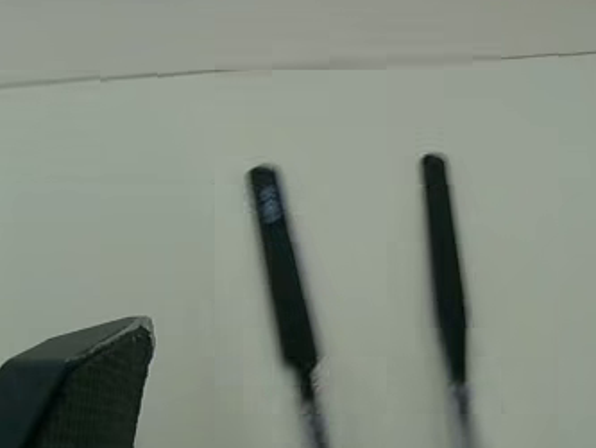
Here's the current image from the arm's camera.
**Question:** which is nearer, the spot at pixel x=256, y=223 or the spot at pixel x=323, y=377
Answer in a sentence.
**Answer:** Between the spot at pixel x=323, y=377 and the spot at pixel x=256, y=223, the nearer to the camera turns out to be the spot at pixel x=323, y=377.

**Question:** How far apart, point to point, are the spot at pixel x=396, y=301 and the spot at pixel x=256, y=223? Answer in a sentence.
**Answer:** Taking depth into account, the spot at pixel x=396, y=301 and the spot at pixel x=256, y=223 are 4.8 cm apart.

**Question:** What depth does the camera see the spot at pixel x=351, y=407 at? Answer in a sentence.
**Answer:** In this image, the depth of the spot at pixel x=351, y=407 is roughly 16.5 cm.

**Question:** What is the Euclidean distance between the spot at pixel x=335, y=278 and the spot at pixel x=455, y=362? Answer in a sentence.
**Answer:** The segment joining the spot at pixel x=335, y=278 and the spot at pixel x=455, y=362 has a length of 4.2 cm.

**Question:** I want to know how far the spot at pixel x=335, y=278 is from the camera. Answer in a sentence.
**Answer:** The distance from the camera to the spot at pixel x=335, y=278 is 19.7 cm.

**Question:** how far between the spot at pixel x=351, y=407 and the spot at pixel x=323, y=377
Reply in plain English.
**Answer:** Straight-line distance, the spot at pixel x=351, y=407 to the spot at pixel x=323, y=377: 1.1 cm.

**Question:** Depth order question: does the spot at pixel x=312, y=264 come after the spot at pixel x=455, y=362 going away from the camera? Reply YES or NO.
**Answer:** YES

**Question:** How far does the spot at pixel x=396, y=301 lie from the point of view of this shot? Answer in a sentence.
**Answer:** Seen from the camera, the spot at pixel x=396, y=301 lies at a depth of 19.0 cm.

